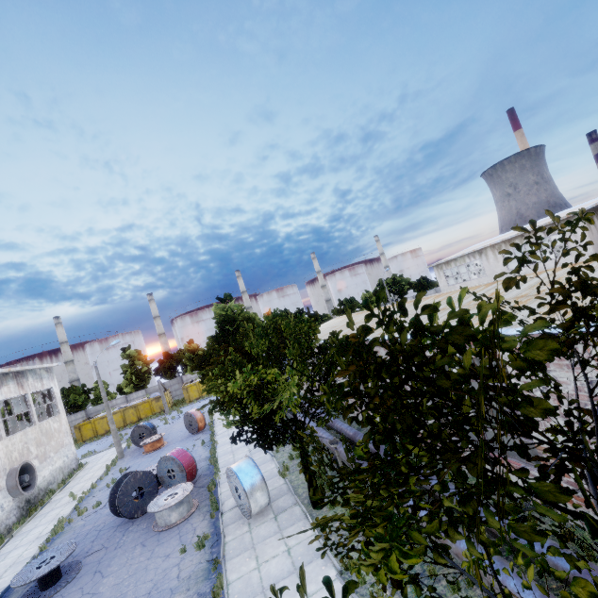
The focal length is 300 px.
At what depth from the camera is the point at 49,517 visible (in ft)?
61.7

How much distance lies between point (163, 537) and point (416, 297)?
15945 mm

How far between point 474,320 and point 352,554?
26.1ft

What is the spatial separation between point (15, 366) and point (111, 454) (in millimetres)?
63427

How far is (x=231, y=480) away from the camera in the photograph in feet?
41.1

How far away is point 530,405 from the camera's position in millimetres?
2335

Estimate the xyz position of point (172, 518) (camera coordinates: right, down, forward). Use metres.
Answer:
(-5.64, 9.79, 13.38)

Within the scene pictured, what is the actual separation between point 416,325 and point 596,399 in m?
6.93

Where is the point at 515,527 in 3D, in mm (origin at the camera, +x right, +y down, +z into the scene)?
(1424, 1509, 1977)

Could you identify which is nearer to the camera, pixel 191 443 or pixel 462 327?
pixel 462 327

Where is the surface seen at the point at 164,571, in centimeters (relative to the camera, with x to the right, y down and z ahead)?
(-474, 962, 1059)

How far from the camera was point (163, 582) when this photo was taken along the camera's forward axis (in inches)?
396

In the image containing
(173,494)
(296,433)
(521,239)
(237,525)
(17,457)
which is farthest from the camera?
(521,239)

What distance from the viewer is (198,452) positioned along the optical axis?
21.8 m

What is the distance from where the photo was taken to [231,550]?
415 inches

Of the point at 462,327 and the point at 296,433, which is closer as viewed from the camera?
the point at 462,327

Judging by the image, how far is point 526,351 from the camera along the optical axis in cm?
237

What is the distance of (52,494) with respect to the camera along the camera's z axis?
22.7 meters

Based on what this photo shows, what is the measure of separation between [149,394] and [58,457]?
966 inches

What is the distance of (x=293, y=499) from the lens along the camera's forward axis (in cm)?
1224

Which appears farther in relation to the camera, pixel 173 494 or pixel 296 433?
pixel 173 494

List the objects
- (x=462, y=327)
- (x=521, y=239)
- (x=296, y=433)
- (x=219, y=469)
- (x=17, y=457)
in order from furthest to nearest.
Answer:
(x=521, y=239), (x=17, y=457), (x=219, y=469), (x=296, y=433), (x=462, y=327)

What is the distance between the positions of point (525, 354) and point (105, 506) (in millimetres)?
23349
